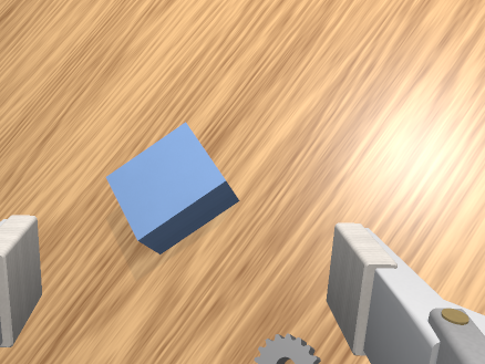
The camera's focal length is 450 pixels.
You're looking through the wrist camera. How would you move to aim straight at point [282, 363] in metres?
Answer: right by 0.044 metres, down by 0.081 metres
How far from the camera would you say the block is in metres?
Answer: 0.235 metres
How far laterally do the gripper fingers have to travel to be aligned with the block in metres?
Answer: left by 0.009 metres
